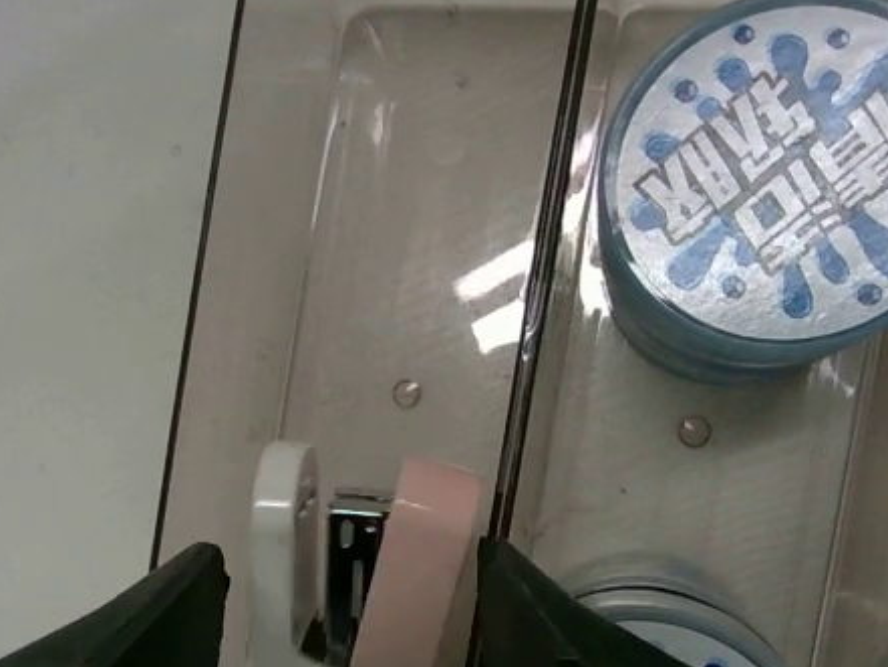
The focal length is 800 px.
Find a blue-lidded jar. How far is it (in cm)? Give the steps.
Location: (798, 170)
Endpoints: (720, 11), (858, 342)
Size in the image = √((858 - 720)² + (342 - 11)²) = 359 px
Actual size ≈ 6.3 cm
Distance = focal length · actual size / size in the image = 800 · 6.3 / 359 = 14.0 cm
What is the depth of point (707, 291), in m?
0.138
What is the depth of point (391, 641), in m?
0.148
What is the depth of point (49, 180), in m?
0.266
